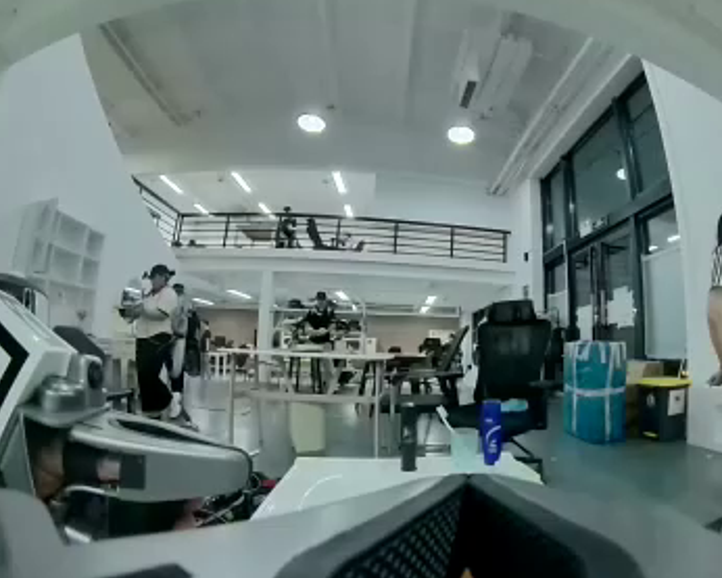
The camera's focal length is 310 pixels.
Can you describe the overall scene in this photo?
This is a large indoor workspace with white walls, a high ceiling and a railed upper level. Several people are around the room, along with desks and black office chairs, and grey robot parts fill the foreground. Tall dark-framed windows and doors line the right side.
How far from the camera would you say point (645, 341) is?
Point (645, 341) sits 8.3 ft from the camera.
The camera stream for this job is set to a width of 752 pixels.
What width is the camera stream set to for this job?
752 pixels
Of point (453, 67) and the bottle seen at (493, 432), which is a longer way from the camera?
Of point (453, 67) and the bottle seen at (493, 432), the one with the larger depth is point (453, 67).
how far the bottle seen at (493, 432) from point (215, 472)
As the crow flies, the bottle seen at (493, 432) to point (215, 472) is 2.4 ft.
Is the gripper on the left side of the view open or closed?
Can't tell for certain
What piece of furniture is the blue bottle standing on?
Table
